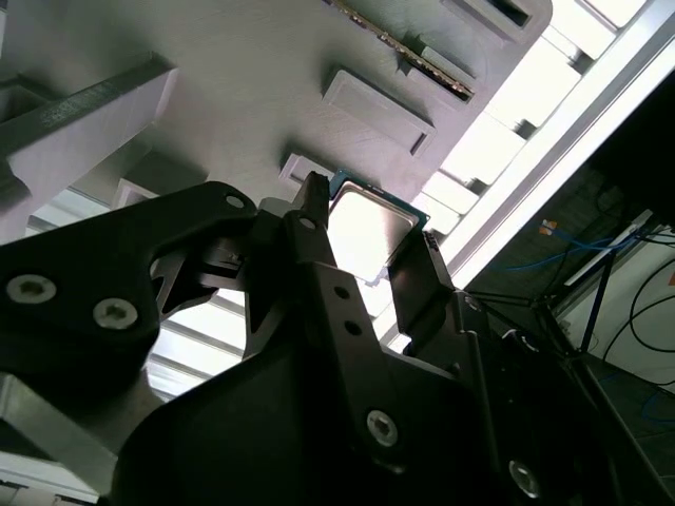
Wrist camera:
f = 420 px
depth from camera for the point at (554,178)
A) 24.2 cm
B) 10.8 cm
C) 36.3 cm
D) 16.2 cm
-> A
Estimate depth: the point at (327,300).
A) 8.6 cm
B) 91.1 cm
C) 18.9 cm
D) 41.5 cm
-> A
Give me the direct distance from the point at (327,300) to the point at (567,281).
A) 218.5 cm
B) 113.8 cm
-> B
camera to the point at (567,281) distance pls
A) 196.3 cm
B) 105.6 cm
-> B
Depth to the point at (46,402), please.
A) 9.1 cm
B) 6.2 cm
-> B
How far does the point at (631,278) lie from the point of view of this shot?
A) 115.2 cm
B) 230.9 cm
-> A
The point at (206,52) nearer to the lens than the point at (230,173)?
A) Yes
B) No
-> A
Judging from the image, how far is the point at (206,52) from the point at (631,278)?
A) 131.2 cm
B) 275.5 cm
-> A
